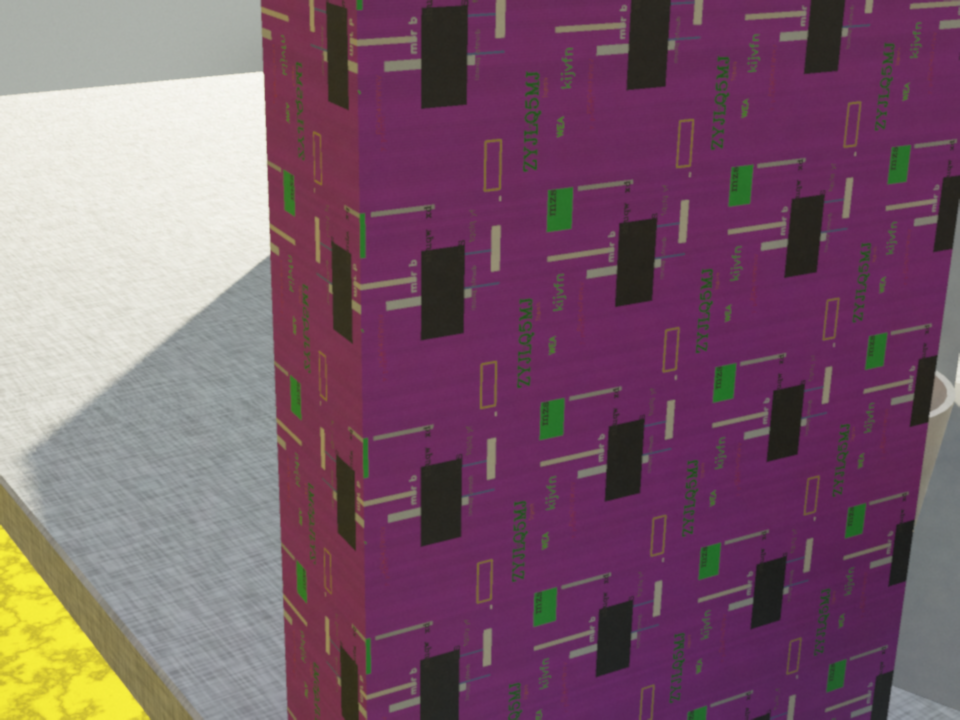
What is the distance between the camera and point column 849, row 233, in centimetres?

Roughly 41 centimetres

Is it point column 904, row 646 or point column 258, row 225 that's closer to the camera?

Point column 904, row 646

In this picture, how far from the camera is point column 920, row 398, in centimetres?

Roughly 45 centimetres

Tell me the distance between point column 423, row 321 and point column 690, row 396. [centimetres]

Roughly 9 centimetres

How far off is point column 393, row 445 from whoever took this picture, in centimetres?

Roughly 36 centimetres

How far is point column 423, row 321 from me, looking through this camera, in centimetres?

Roughly 35 centimetres

Distance, point column 393, row 445 to point column 258, row 225, in centimetres?

Roughly 75 centimetres

